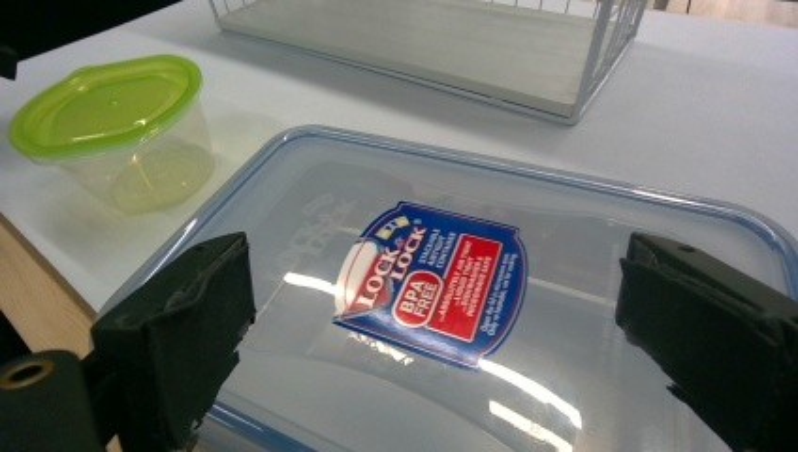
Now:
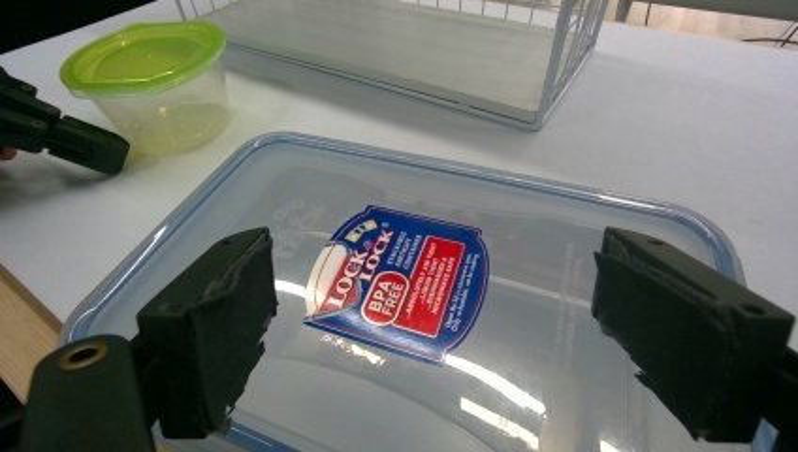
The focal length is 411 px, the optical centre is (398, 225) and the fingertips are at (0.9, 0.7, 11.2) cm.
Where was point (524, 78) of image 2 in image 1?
[560, 70]
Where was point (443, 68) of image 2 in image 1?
[474, 61]
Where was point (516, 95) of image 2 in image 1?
[551, 88]
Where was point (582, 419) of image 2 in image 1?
[623, 429]
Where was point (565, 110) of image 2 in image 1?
[604, 103]
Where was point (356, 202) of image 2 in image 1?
[387, 198]
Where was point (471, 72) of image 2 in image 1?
[504, 64]
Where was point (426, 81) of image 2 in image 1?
[456, 74]
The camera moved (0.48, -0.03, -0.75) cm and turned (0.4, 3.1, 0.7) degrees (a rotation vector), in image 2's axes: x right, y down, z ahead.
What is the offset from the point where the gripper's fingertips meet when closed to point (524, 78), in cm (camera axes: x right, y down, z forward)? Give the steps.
Match in image 1: (560, 70)
Lens distortion: small
Without the rotation = (560, 70) rotated by (-0.4, -3.1, -0.7) degrees = (533, 74)
Shift in x = 533 − 524 = 9 px, too small to triangulate
Depth by eye ≈ 32.8 cm
Right of the camera = (x − centre x) × depth ÷ focal length = (524 − 398) × 32.8 ÷ 411 = 10.1 cm
Down from the camera = (y − centre y) × depth ÷ focal length = (78 − 225) × 32.8 ÷ 411 = -11.7 cm
From the fingertips = (right, down, depth) − fingertips = (10.1, -11.7, 32.8) − (0.9, 0.7, 11.2) = (9.2, -12.4, 21.6) cm
Between the fingers? no
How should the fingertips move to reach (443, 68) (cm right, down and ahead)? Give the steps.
Match in image 1: (474, 61)
Lens distortion: small
Without the rotation = (474, 61) rotated by (-0.4, -3.1, -0.7) degrees = (449, 65)
Shift in x = 449 − 443 = 6 px, too small to triangulate
Depth by eye ≈ 34.2 cm
Right of the camera = (x − centre x) × depth ÷ focal length = (443 − 398) × 34.2 ÷ 411 = 3.7 cm
Down from the camera = (y − centre y) × depth ÷ focal length = (68 − 225) × 34.2 ÷ 411 = -13.1 cm
From the fingertips = (right, down, depth) − fingertips = (3.7, -13.1, 34.2) − (0.9, 0.7, 11.2) = (2.8, -13.8, 23.0) cm
Between the fingers? no
